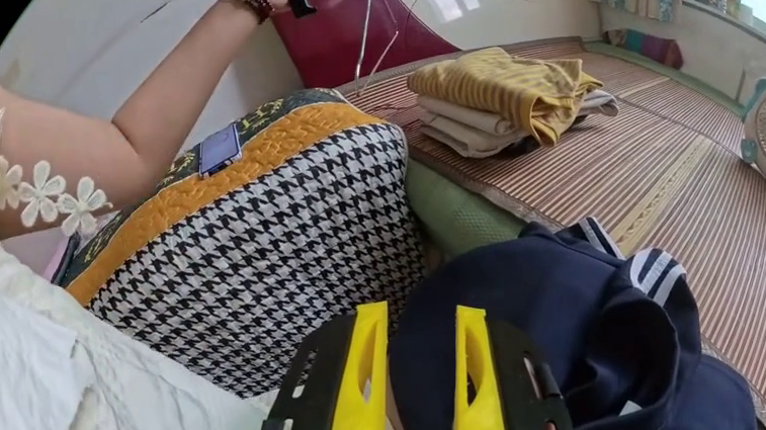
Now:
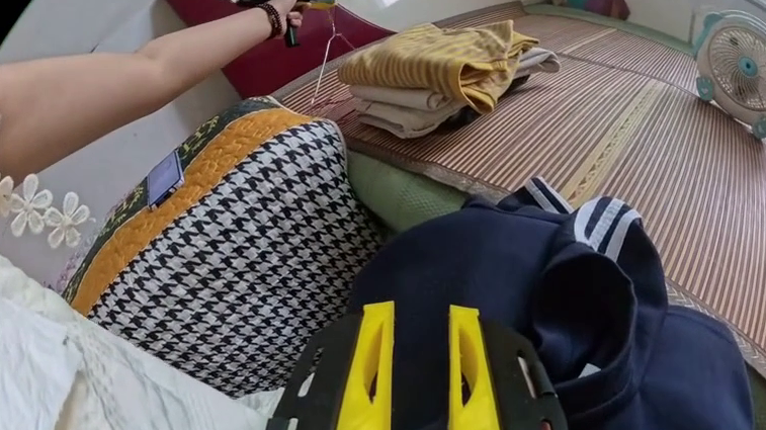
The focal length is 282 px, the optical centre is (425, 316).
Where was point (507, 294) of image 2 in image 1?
[567, 325]
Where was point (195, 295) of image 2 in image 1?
[236, 271]
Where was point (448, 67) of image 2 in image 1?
[522, 97]
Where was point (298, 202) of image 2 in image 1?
[354, 199]
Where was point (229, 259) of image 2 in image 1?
[277, 242]
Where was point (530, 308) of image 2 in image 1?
[586, 342]
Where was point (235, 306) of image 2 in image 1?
[273, 289]
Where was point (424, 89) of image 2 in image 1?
[494, 113]
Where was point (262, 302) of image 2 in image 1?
[300, 290]
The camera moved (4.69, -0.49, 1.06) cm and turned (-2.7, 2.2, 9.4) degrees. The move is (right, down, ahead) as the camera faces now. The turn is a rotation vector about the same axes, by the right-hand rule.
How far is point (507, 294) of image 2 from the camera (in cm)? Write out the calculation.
Match in image 1: (567, 325)
Lens distortion: too large to triangulate
Estimated depth ≈ 22.0 cm
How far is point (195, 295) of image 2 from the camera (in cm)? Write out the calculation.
Match in image 1: (236, 271)
Lens distortion: too large to triangulate
Estimated depth ≈ 38.7 cm
